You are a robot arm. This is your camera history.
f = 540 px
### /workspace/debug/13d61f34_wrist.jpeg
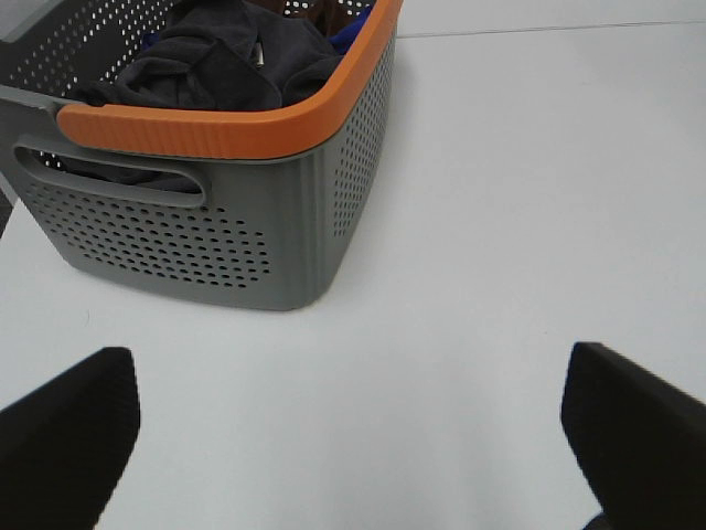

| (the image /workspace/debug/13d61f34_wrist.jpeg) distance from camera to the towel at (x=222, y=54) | 457 mm |
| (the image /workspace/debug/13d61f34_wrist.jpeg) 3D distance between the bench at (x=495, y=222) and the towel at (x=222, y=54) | 276 mm |
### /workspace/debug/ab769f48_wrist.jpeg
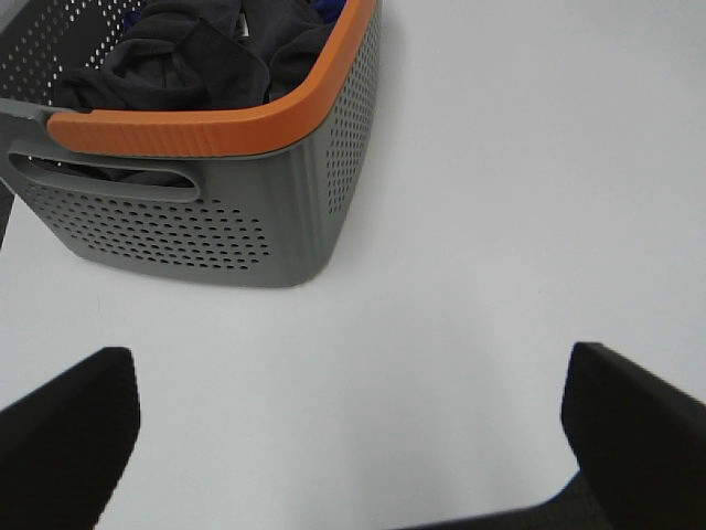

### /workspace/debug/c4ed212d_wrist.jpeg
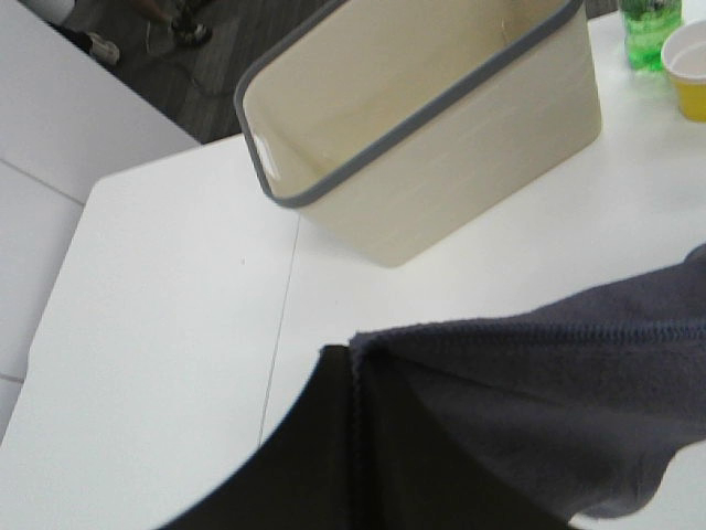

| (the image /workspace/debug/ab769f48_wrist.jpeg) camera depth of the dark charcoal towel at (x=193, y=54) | 465 mm |
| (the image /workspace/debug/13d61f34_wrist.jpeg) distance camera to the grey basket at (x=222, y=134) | 270 mm |
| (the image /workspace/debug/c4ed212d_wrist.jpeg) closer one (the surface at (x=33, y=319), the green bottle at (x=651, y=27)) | the green bottle at (x=651, y=27) |
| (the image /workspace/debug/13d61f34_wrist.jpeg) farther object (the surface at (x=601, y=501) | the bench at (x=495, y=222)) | the bench at (x=495, y=222) |
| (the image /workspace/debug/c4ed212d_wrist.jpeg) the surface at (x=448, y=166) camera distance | 481 mm |
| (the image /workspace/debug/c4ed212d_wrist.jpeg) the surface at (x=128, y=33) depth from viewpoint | 2935 mm |
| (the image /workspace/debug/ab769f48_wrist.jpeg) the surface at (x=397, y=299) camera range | 426 mm |
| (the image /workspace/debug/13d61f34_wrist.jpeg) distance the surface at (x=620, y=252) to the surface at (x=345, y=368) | 256 mm |
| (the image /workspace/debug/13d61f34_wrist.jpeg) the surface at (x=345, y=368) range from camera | 391 mm |
